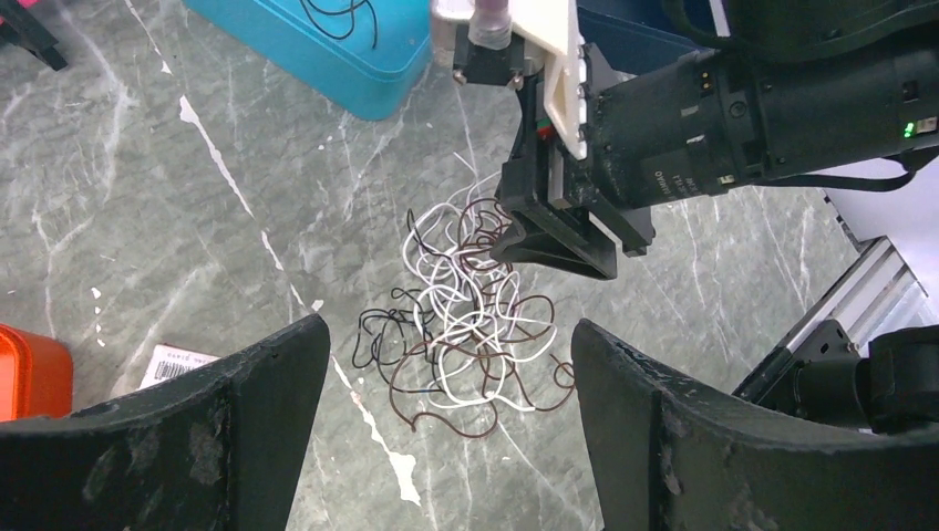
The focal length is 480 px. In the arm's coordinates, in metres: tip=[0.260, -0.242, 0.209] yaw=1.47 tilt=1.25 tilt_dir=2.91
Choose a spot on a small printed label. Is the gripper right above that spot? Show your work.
Small printed label: pixel (174, 360)
Going straight down, the gripper lands at: (351, 383)
Offset right in the picture ≈ -0.106 m
Offset up in the picture ≈ 0.006 m
Picture right, in the arm's axes = (cos(yaw), sin(yaw)) = (cos(1.47), sin(1.47)) = (0.101, 0.995)
Picture up, in the arm's axes = (-sin(yaw), cos(yaw)) = (-0.995, 0.101)
Move = offset right * picture right + offset up * picture up = -0.106 * (0.101, 0.995) + 0.006 * (-0.995, 0.101) = (-0.017, -0.105) m
Goal = tip + move = (0.260, -0.242) + (-0.017, -0.105) = (0.243, -0.347) m
Distance to move = sqrt((-0.017)^2 + (-0.105)^2) = 0.106 m
Lined up (within 0.02 m)? 0.106 >= 0.02, so no
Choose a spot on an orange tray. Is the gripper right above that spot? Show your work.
Orange tray: pixel (33, 354)
Going straight down, the gripper lands at: (351, 383)
Offset right in the picture ≈ -0.161 m
Offset up in the picture ≈ 0.002 m
Picture right, in the arm's axes = (cos(yaw), sin(yaw)) = (cos(1.47), sin(1.47)) = (0.101, 0.995)
Picture up, in the arm's axes = (-sin(yaw), cos(yaw)) = (-0.995, 0.101)
Move = offset right * picture right + offset up * picture up = -0.161 * (0.101, 0.995) + 0.002 * (-0.995, 0.101) = (-0.018, -0.160) m
Goal = tip + move = (0.260, -0.242) + (-0.018, -0.160) = (0.242, -0.402) m
Distance to move = sqrt((-0.018)^2 + (-0.160)^2) = 0.161 m
Lined up (within 0.02 m)? 0.161 >= 0.02, so no
